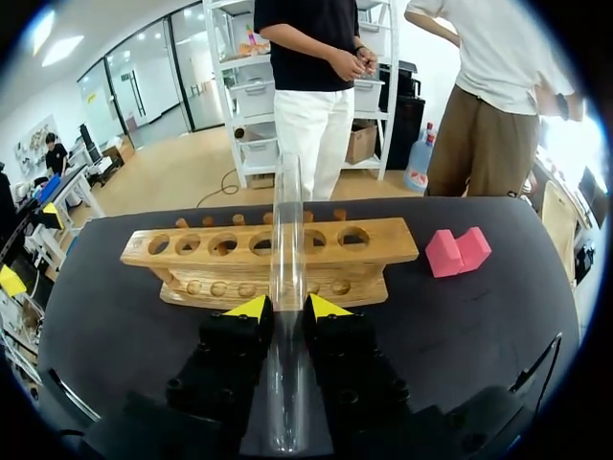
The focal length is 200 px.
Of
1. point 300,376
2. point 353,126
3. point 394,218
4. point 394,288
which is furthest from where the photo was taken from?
point 353,126

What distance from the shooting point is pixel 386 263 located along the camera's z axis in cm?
12.3

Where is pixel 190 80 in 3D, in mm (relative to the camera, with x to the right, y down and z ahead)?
(-1614, -2208, 2253)

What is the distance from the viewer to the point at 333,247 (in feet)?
0.42

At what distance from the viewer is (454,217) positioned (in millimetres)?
250

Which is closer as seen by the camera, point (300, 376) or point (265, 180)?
point (300, 376)

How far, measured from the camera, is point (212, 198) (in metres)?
1.58

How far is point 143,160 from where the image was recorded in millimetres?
2400

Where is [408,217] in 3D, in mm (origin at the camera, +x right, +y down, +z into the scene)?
(163, -9, 257)

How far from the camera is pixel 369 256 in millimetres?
120

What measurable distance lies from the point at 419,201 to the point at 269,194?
1346 mm

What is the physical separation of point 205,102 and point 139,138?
5.883 feet

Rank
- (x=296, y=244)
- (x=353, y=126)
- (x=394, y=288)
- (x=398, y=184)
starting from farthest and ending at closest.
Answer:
(x=398, y=184)
(x=353, y=126)
(x=394, y=288)
(x=296, y=244)

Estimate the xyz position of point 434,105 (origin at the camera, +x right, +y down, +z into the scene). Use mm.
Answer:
(1382, -1159, 1387)

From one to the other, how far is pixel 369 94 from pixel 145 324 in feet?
4.75

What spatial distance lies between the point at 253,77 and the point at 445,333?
6.033 ft

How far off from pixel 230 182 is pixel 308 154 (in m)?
1.09

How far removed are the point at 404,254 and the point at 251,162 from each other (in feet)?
4.89

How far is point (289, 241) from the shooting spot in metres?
0.12

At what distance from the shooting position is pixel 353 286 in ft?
0.59

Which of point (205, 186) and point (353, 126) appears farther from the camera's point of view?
point (205, 186)

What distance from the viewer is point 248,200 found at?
1.51 metres

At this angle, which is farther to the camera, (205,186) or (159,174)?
(159,174)
